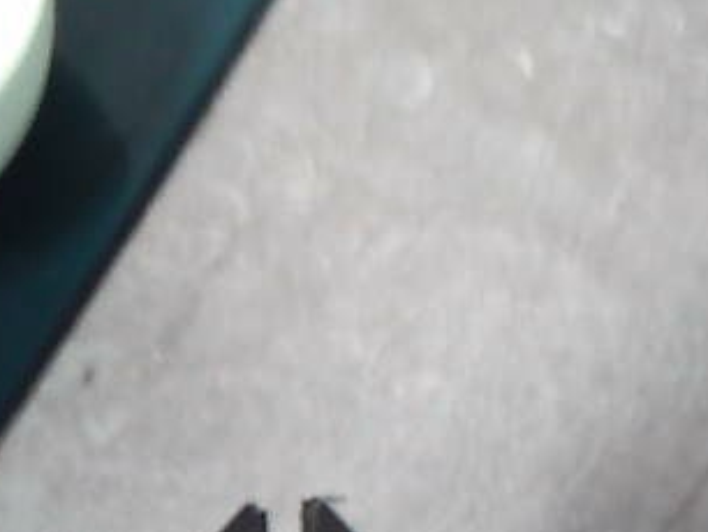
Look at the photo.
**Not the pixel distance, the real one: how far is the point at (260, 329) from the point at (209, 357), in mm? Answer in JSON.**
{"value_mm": 14}

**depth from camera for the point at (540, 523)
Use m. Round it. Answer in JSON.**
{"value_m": 0.24}

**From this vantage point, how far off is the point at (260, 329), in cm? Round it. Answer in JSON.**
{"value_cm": 26}

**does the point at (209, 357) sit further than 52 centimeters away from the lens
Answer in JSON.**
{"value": false}

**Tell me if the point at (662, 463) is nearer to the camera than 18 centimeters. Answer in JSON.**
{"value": false}

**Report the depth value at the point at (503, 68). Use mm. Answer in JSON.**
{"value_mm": 291}

